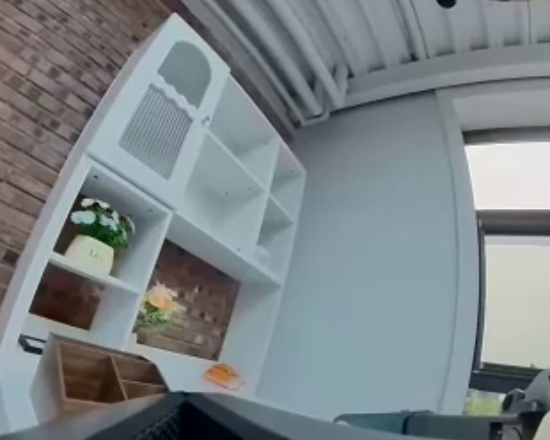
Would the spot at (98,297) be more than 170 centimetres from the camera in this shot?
No
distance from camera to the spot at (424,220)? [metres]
About 1.443 metres
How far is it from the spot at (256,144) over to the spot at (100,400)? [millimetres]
About 1268 millimetres
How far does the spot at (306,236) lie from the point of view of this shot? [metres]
About 1.713 metres
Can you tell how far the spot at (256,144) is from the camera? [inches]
About 53.6 inches
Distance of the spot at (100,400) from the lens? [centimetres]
About 29.0 centimetres
